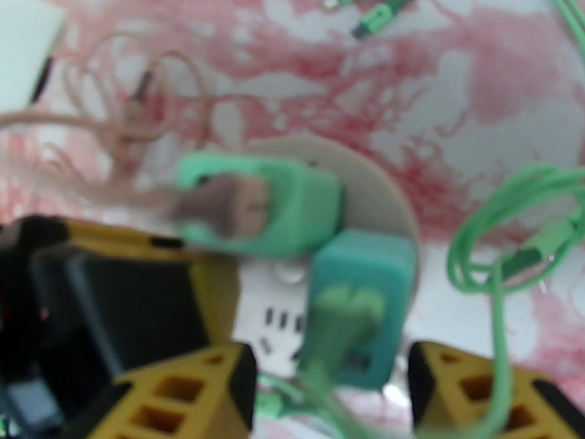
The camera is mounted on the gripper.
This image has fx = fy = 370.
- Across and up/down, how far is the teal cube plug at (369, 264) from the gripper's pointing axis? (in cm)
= 0.7 to the right, then 2.5 up
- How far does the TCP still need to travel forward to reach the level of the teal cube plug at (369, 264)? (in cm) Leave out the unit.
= 1.4
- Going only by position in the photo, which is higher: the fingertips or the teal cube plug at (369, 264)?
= The teal cube plug at (369, 264)
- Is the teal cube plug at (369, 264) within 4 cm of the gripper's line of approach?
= Yes
